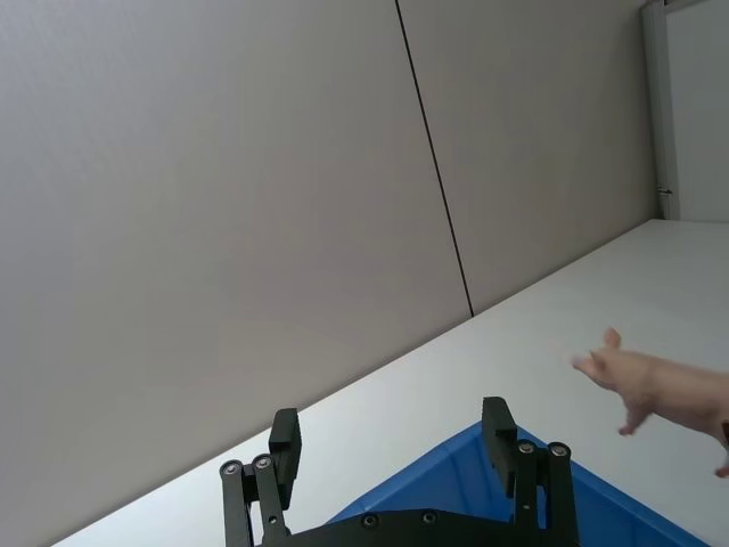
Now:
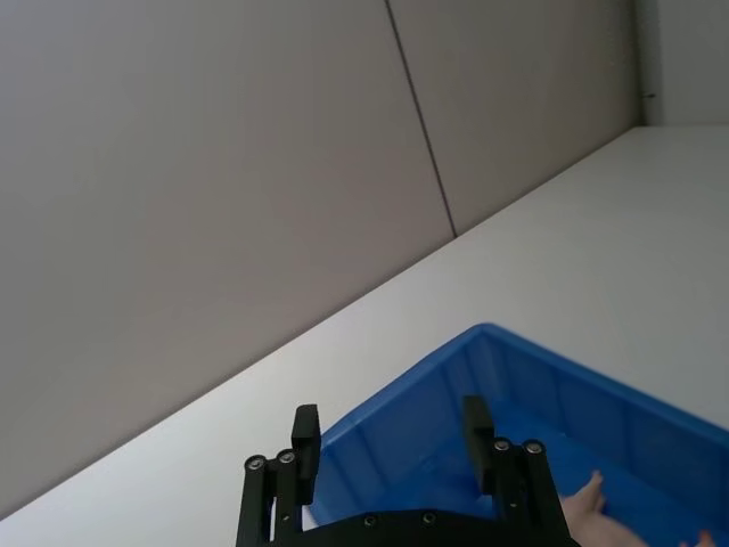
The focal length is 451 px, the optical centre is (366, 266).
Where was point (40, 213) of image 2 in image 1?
[89, 272]
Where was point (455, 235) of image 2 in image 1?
[472, 314]
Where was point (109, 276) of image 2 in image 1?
[142, 334]
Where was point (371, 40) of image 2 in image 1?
[404, 131]
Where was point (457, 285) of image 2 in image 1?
[471, 366]
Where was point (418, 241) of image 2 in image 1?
[436, 317]
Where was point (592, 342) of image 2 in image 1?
[603, 441]
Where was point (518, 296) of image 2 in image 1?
[531, 385]
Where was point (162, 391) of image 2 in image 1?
[176, 449]
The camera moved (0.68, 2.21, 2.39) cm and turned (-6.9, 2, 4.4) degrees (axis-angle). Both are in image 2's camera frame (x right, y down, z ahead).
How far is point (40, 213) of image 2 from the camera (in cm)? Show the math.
In image 1: (89, 272)
Lens distortion: small
With the camera's turn undone = (89, 272) rotated by (6.9, -2, -4.4) degrees = (65, 240)
Parallax in y = 240 - 213 = 27 px
Pixels from centre = 240 - 266 = -26 px
Depth = (focal length · move down - pixels from centre · move ahead) / parallax = (451 · 2.21 - (-26) · 2.39) / 27 = (996.71 - (-62.14)) / 27 = 1058.85 / 27 = 39.2 cm
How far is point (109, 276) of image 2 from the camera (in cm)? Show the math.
In image 1: (142, 334)
Lens distortion: small
With the camera's turn undone = (142, 334) rotated by (6.9, -2, -4.4) degrees = (129, 298)
Parallax in y = 298 - 276 = 22 px
Pixels from centre = 298 - 266 = 32 px
Depth = (focal length · move down - pixels from centre · move ahead) / parallax = (451 · 2.21 - 32 · 2.39) / 22 = (996.71 - 76.48) / 22 = 920.23 / 22 = 41.8 cm
